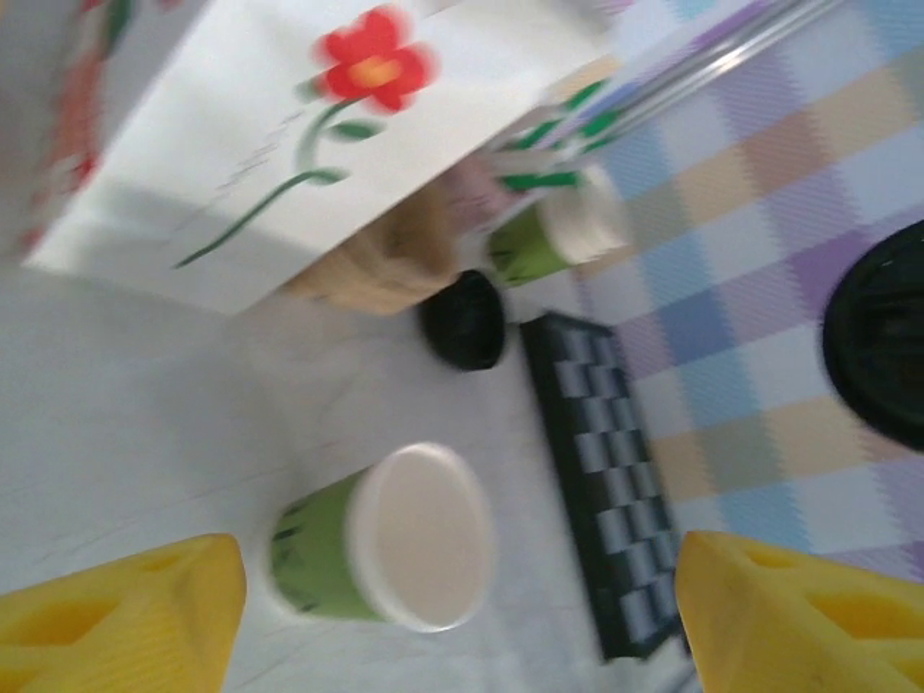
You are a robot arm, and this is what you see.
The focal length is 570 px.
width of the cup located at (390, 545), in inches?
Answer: 3.1in
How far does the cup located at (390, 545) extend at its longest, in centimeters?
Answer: 11.6cm
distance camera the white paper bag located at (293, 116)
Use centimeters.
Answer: 21.3cm
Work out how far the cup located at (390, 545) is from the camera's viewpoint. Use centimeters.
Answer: 25.8cm
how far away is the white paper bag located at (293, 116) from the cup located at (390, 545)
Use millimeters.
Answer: 186mm
